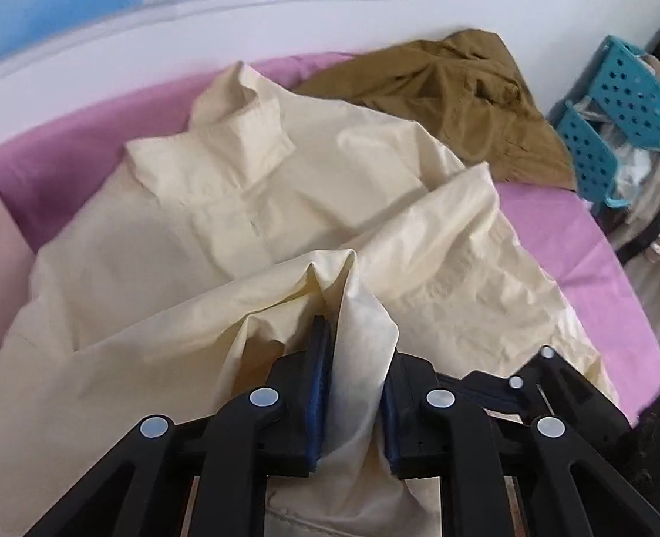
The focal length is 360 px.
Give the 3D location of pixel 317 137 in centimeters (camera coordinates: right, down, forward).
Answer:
(-1.2, -12.2, 32.5)

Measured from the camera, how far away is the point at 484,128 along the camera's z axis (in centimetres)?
38.4

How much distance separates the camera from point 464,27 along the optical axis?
425mm

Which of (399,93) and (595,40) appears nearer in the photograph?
(399,93)

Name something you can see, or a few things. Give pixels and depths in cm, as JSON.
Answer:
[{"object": "brown garment", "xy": [444, 106], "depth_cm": 35.6}, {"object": "purple bed sheet", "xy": [579, 235], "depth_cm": 40.9}, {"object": "cream jacket", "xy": [245, 211], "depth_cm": 30.6}]

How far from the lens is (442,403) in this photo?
2.88 inches

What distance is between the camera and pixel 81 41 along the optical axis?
227mm

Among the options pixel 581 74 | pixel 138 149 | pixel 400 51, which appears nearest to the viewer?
pixel 138 149

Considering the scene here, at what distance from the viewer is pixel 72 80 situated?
255mm

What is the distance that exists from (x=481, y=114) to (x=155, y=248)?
0.381 metres

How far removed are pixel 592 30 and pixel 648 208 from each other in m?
0.685

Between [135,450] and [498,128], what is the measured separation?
465 mm

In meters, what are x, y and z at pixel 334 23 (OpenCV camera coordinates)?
(0.001, -0.282, 0.353)

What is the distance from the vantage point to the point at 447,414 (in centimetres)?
7.0

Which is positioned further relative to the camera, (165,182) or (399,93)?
(399,93)

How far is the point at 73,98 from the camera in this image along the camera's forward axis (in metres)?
0.271

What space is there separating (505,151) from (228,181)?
33.4cm

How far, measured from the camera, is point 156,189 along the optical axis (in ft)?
0.965
